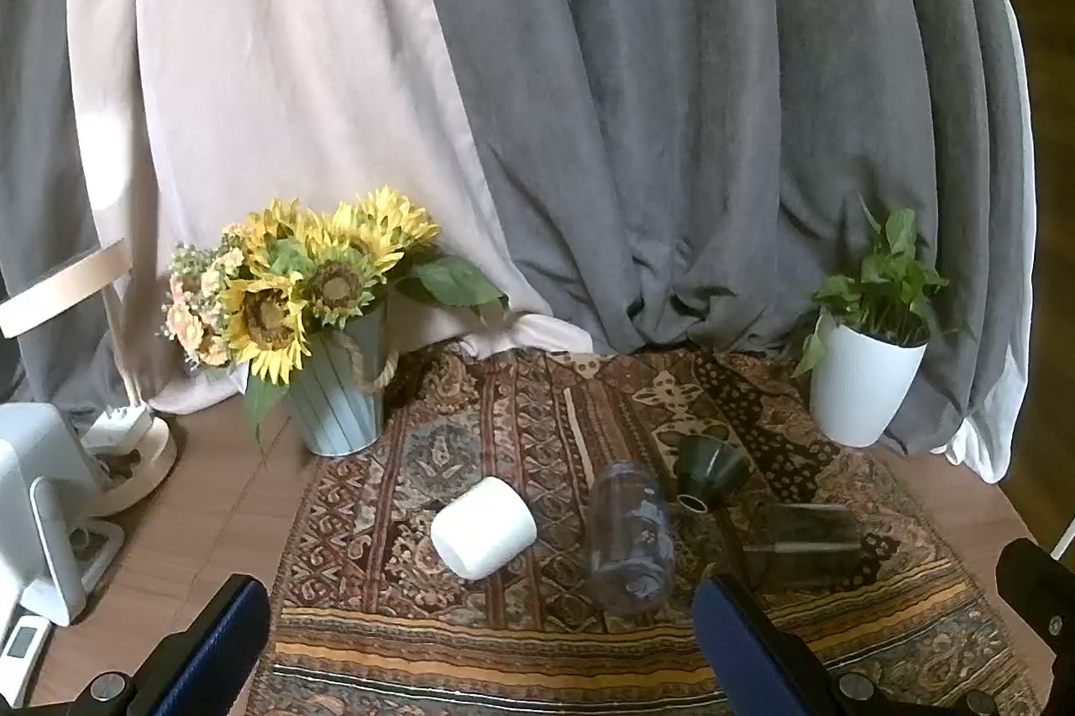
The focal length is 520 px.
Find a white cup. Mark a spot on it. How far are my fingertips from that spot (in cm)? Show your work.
Where the fingertips would meet: pixel (479, 565), depth ≈ 13.1 cm
White cup: pixel (485, 526), depth ≈ 39.1 cm
Forward = object depth - fingertip depth = 39.1 - 13.1 = 26.0 cm
Right of the fingertips ≈ 0.4 cm
Down from the fingertips ≈ 3.9 cm
Distance = sqrt(forward^2 + right^2 + down^2) = sqrt(26.0^2 + 0.4^2 + 3.9^2) = 26.3 cm
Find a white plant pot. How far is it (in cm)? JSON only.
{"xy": [862, 378], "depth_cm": 44.4}
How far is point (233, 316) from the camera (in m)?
0.384
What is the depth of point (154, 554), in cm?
45.2
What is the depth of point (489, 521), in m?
0.393
